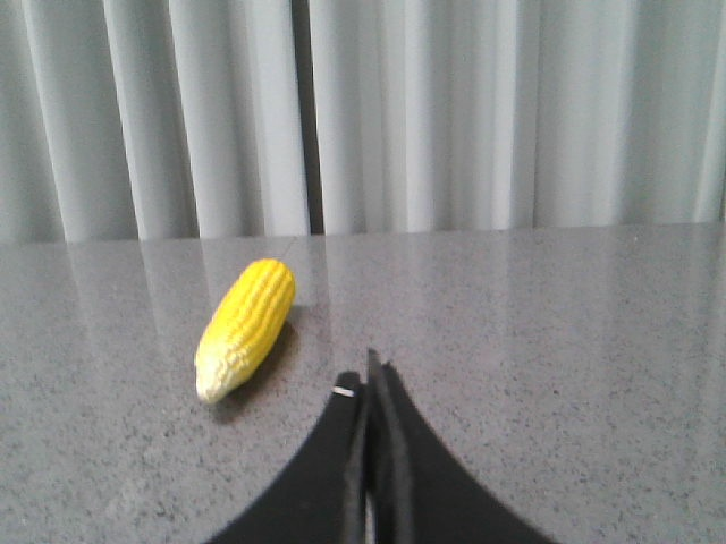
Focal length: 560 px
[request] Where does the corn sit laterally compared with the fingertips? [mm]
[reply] left by 80 mm
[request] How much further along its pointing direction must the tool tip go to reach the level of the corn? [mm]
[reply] ~219 mm
